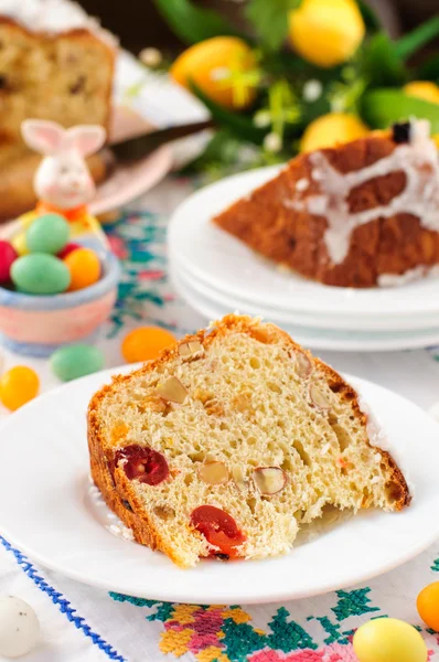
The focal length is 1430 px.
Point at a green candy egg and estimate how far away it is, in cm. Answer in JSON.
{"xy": [40, 274], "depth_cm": 61.0}
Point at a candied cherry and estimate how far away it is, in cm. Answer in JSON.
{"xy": [142, 463], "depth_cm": 49.5}
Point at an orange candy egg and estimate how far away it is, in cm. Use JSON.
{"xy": [146, 343], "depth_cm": 61.9}
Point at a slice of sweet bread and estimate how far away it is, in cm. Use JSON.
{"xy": [234, 445], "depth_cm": 50.5}
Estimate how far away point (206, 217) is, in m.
0.704
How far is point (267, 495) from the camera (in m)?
0.495
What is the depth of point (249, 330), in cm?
52.2
